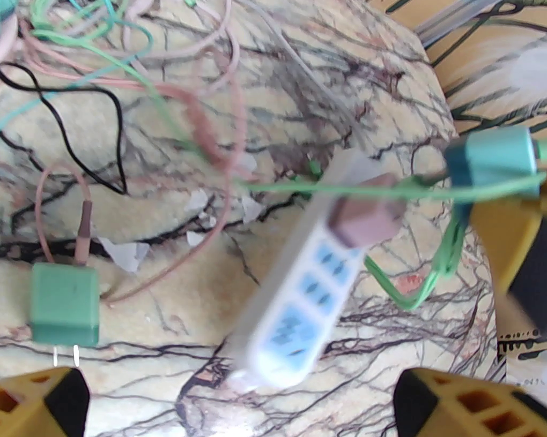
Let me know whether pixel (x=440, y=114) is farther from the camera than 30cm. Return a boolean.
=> True
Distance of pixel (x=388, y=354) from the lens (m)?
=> Approx. 0.344m
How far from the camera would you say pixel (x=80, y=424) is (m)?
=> Approx. 0.079m
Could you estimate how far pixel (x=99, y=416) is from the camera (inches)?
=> Approx. 7.1in
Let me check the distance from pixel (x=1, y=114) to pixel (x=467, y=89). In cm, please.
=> Approx. 79.3cm
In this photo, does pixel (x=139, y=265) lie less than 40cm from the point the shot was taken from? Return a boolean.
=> True
